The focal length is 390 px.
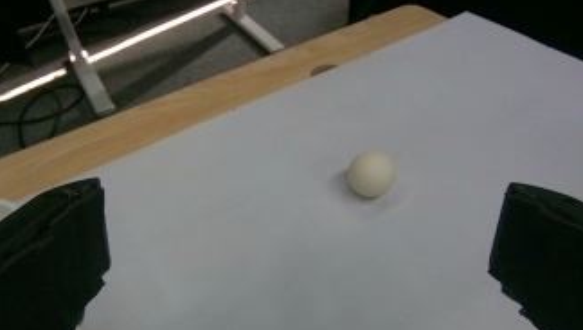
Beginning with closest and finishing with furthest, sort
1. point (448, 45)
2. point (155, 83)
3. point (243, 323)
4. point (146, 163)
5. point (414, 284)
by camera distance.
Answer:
point (243, 323) → point (414, 284) → point (146, 163) → point (448, 45) → point (155, 83)

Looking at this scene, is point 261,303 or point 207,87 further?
point 207,87

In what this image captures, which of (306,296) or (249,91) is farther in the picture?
(249,91)

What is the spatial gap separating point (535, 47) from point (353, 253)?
0.41 m

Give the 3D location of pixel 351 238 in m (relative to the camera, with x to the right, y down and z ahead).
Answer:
(0.049, 0.061, 0.323)

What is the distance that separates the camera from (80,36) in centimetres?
179.8

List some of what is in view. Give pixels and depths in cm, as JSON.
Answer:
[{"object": "ball", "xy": [371, 174], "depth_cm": 33.2}]

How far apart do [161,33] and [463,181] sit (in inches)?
70.24

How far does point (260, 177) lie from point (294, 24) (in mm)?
1699

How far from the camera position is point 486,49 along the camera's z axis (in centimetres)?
53.2

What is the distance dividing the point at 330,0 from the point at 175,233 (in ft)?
6.61

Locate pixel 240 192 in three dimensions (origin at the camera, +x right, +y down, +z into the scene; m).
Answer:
(-0.047, 0.025, 0.353)

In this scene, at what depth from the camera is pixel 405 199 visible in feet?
1.16

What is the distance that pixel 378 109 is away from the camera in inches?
17.40

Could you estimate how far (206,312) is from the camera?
27.4 cm

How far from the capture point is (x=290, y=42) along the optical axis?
5.926 feet

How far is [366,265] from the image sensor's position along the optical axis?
0.31 m

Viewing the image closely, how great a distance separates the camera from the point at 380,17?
25.02 inches
